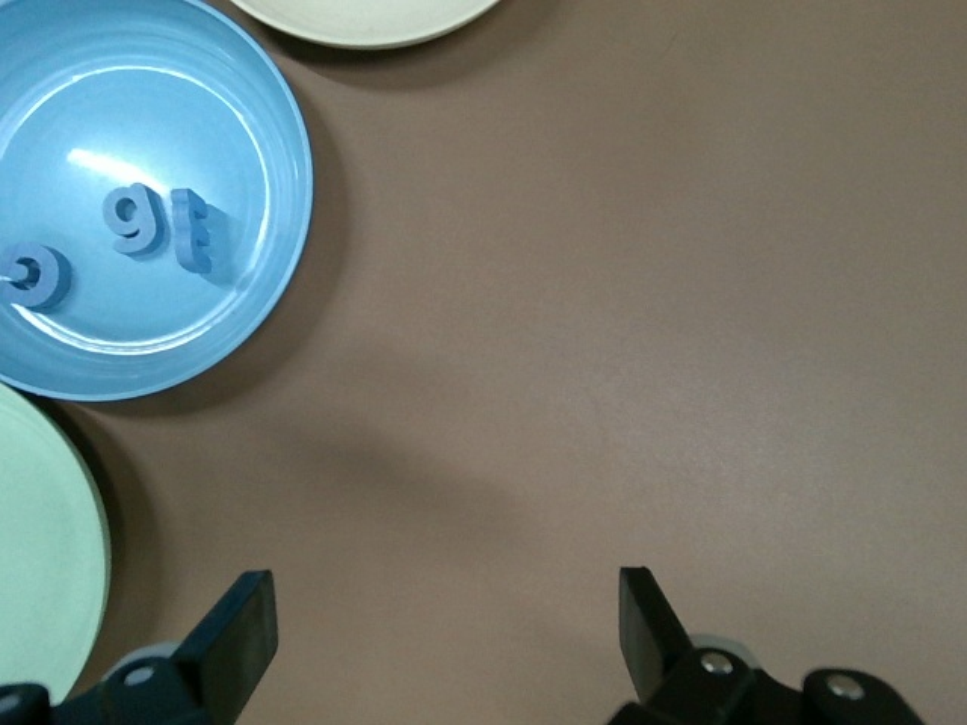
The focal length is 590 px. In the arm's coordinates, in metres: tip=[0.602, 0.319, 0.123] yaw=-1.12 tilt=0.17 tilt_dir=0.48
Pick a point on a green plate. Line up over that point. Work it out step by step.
Green plate: pixel (55, 539)
Going straight down, the gripper lands at: (464, 499)
Error right in the picture ~ -0.197 m
Error up in the picture ~ -0.016 m
Picture right, in the arm's axes = (cos(yaw), sin(yaw)) = (cos(-1.12), sin(-1.12)) = (0.436, -0.900)
Picture up, in the arm's axes = (-sin(yaw), cos(yaw)) = (0.900, 0.436)
Move = error right * picture right + error up * picture up = -0.197 * (0.436, -0.900) + (-0.016) * (0.900, 0.436) = (-0.100, 0.170) m
New position = tip + move = (0.602, 0.319) + (-0.100, 0.170) = (0.502, 0.489) m
Distance to move = sqrt((-0.100)**2 + 0.170**2) = 0.197 m
Already lined up (within 0.02 m)? 0.197 >= 0.02, so no
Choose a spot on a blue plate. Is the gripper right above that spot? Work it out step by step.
Blue plate: pixel (153, 94)
Going straight down, the gripper lands at: (464, 499)
Error right in the picture ~ -0.154 m
Error up in the picture ~ 0.205 m
Picture right, in the arm's axes = (cos(yaw), sin(yaw)) = (cos(-1.12), sin(-1.12)) = (0.436, -0.900)
Picture up, in the arm's axes = (-sin(yaw), cos(yaw)) = (0.900, 0.436)
Move = error right * picture right + error up * picture up = -0.154 * (0.436, -0.900) + 0.205 * (0.900, 0.436) = (0.117, 0.228) m
New position = tip + move = (0.602, 0.319) + (0.117, 0.228) = (0.719, 0.547) m
Distance to move = sqrt(0.117**2 + 0.228**2) = 0.256 m
Lined up (within 0.02 m)? 0.256 >= 0.02, so no
